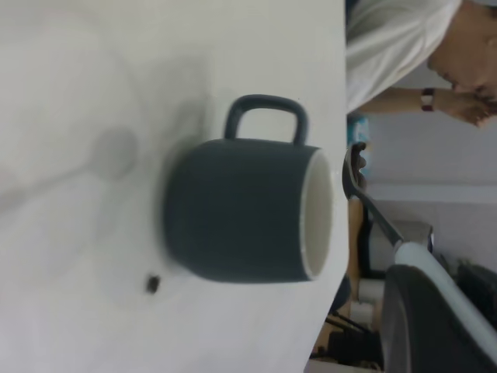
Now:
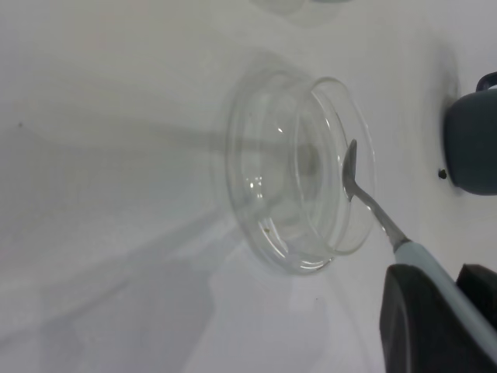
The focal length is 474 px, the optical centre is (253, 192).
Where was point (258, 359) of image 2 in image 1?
out of view
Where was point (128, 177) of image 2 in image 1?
out of view
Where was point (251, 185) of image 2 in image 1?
out of view
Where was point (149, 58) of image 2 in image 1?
out of view
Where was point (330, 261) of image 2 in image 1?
out of view
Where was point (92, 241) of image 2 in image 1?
out of view
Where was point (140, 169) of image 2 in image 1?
out of view
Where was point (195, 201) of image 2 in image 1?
out of view
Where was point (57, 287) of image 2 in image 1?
out of view
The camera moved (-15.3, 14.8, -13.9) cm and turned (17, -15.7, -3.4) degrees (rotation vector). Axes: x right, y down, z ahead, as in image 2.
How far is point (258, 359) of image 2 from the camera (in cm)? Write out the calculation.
Match in image 1: out of view, so can't triangulate
Depth by eye ~ 19.3 cm
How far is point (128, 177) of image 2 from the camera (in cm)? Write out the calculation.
Match in image 1: out of view, so can't triangulate
Depth by eye ~ 14.8 cm
